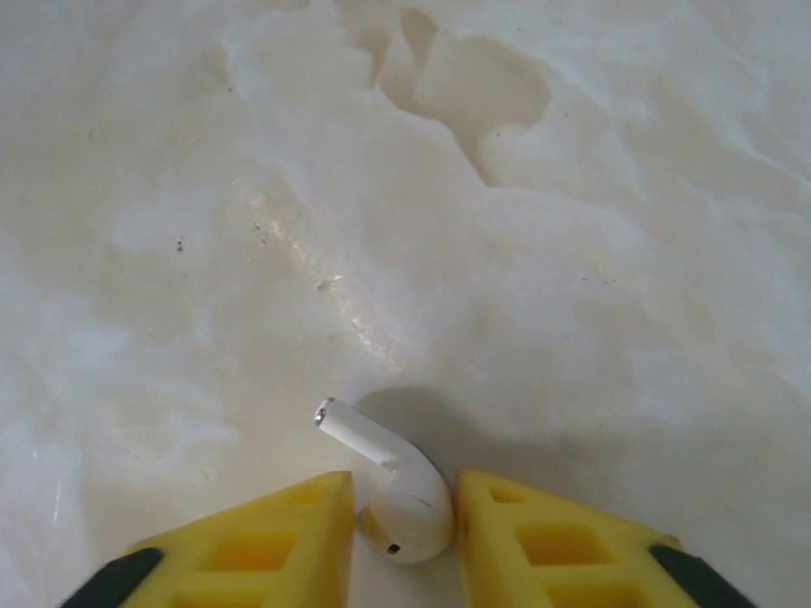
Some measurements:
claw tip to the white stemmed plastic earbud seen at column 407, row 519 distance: 0.2 in
